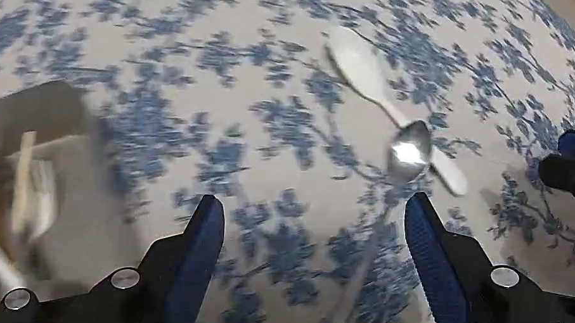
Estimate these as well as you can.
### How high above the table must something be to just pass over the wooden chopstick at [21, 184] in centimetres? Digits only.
3.6

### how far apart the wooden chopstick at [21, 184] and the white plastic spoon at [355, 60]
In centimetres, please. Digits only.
24.7

